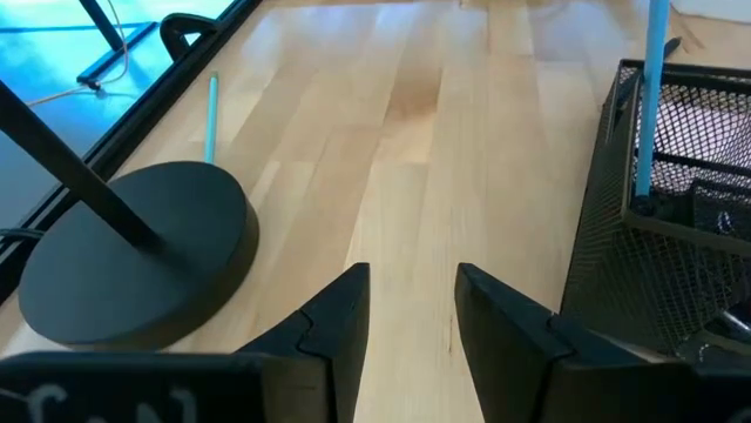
Q1. Side offset from my fingertips to the thin pen at (648,106), in meters? No need to be exact. Answer in JSON. Use signs: + is right.
A1. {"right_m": 0.13}

Q2. camera image wise should i go up or down to be aiming at the thin pen at (648,106)
Answer in JSON.
A2. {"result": "up"}

Q3. Tool tip moves 0.054 meters along its heading. Still short of the thin pen at (648,106) afterwards? Answer in JSON.
A3. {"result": true}

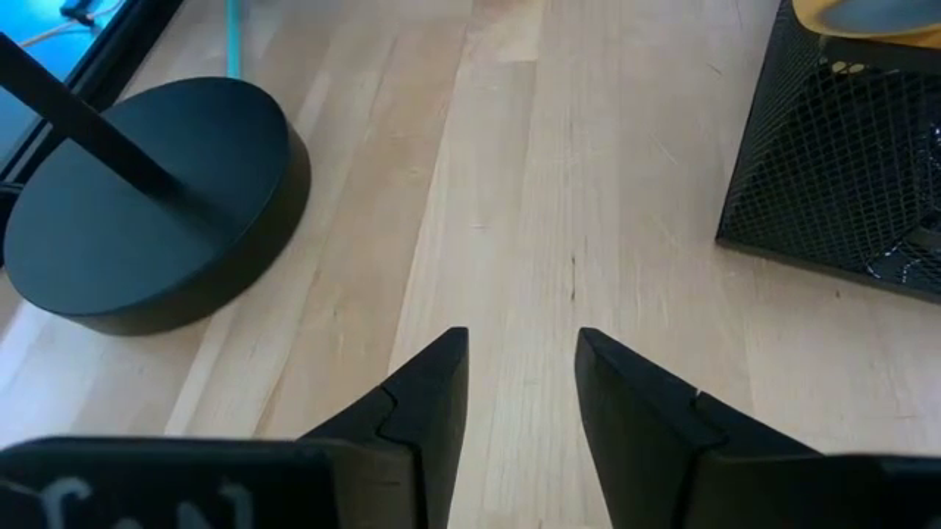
Q4. Side offset from my fingertips to the organizer at (838,162), in meters? No need to be exact. Answer in JSON. Positive means right.
A4. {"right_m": 0.10}

Q5. camera image wise should i go up or down to be aiming at the organizer at (838,162)
Answer in JSON.
A5. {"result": "up"}

Q6. Tool tip moves 0.03 meters along its heading. Still short of the organizer at (838,162) afterwards? Answer in JSON.
A6. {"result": true}

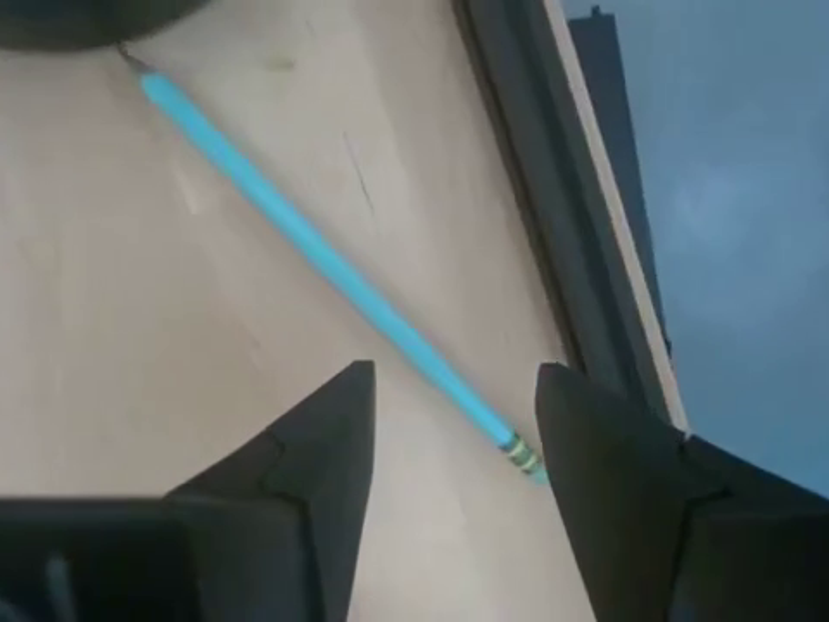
Q7. Side offset from my fingertips to the thin teal-green pencil at (318,260), in meters? No need to be exact. Answer in JSON. Count right as positive.
A7. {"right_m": -0.04}

Q8. camera image wise should i go up or down to be aiming at the thin teal-green pencil at (318,260)
Answer in JSON.
A8. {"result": "up"}

Q9. Tool tip moves 0.1 meters along its heading. Still short of the thin teal-green pencil at (318,260) afterwards? Answer in JSON.
A9. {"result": false}

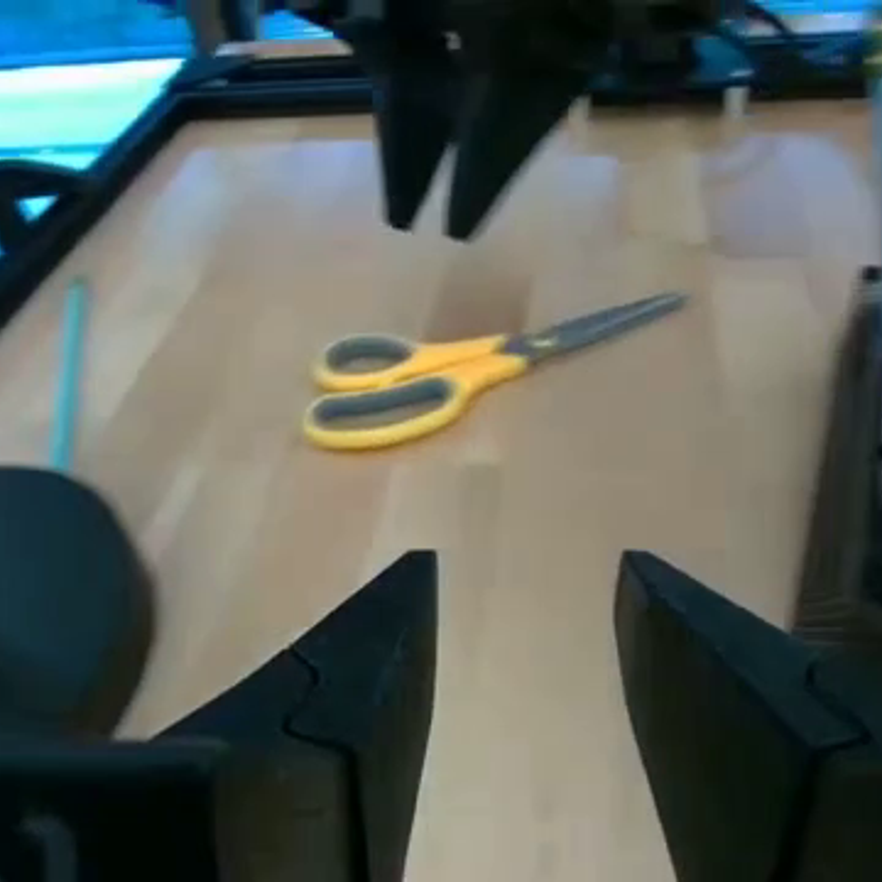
Q10. Tool tip moves 0.5 meters along its heading. Still short of the scissors at (464,380) afterwards? Answer in JSON.
A10. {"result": false}

